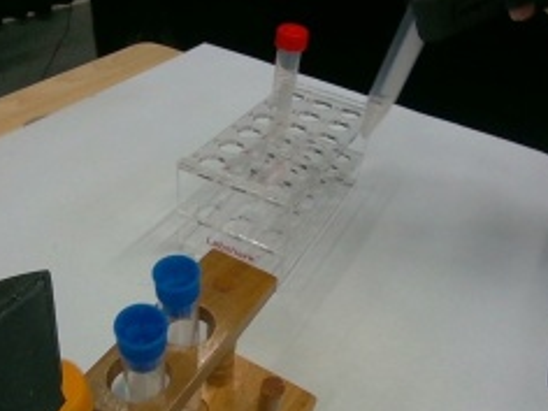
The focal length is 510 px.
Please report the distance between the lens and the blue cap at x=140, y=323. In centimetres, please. Roughly 15.7 centimetres
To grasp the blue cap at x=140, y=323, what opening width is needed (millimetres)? Roughly 14 millimetres
